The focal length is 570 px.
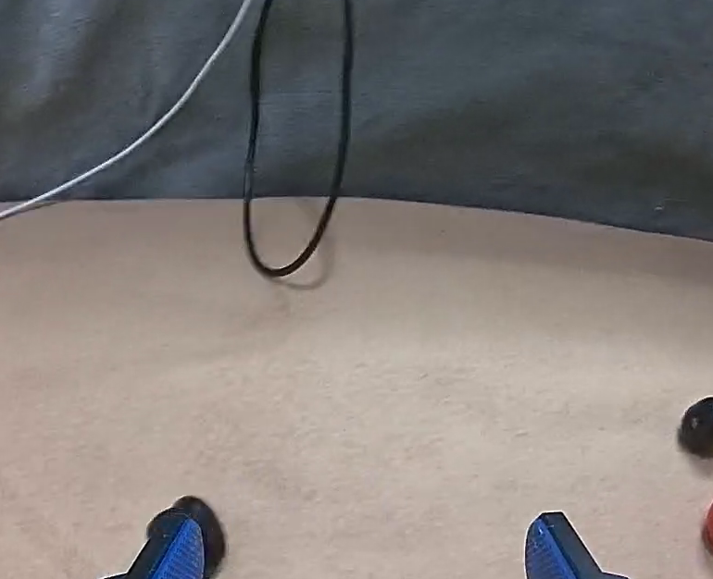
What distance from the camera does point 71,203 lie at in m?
0.29

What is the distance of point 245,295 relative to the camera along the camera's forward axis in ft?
0.79

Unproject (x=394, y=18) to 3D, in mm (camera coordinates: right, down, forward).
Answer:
(17, -128, 245)

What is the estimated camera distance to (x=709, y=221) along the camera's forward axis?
0.32 meters

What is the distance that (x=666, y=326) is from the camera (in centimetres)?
25.8

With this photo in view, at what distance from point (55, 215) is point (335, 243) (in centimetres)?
15.6

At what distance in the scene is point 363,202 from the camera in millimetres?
304

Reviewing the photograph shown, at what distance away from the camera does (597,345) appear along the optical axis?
0.24 meters

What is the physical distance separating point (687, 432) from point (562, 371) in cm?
6.1

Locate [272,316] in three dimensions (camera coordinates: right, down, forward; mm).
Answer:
(-35, 11, 234)

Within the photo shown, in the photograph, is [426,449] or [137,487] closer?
[137,487]

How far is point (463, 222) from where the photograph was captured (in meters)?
0.30

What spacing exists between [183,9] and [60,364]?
0.549 ft

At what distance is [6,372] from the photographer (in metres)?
0.20

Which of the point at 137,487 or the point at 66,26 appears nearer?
the point at 137,487

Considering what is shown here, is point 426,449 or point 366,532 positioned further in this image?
point 426,449

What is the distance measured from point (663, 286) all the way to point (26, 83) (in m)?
0.35
